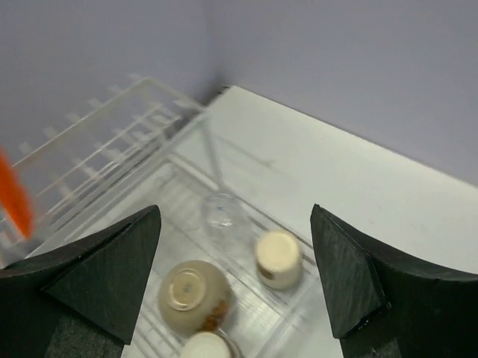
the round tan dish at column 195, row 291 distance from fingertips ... 30.9 cm
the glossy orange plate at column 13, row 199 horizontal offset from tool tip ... left by 23.5 cm
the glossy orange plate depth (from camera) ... 30.1 cm
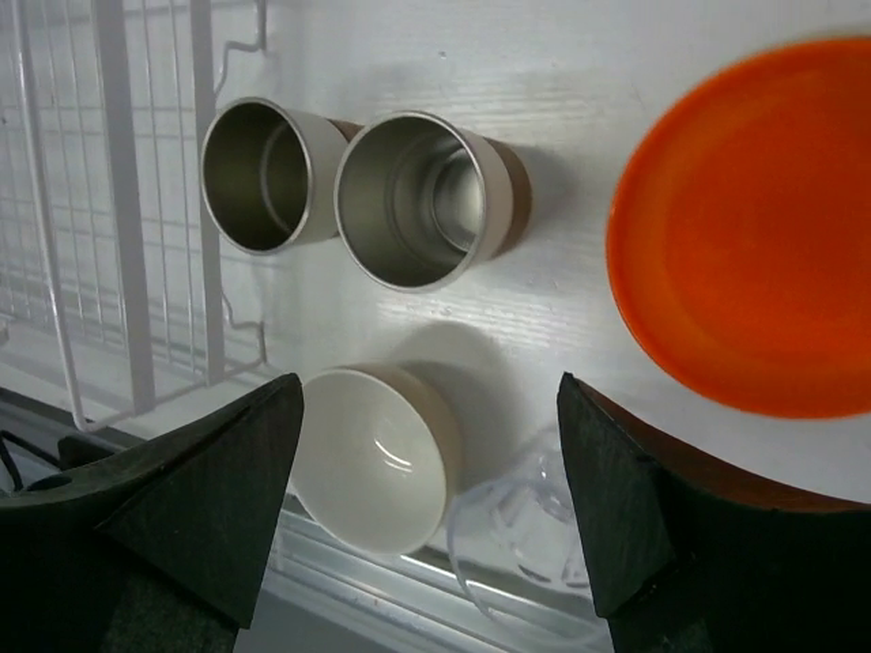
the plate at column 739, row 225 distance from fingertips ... 17.8 cm
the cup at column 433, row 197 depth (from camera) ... 31.3 cm
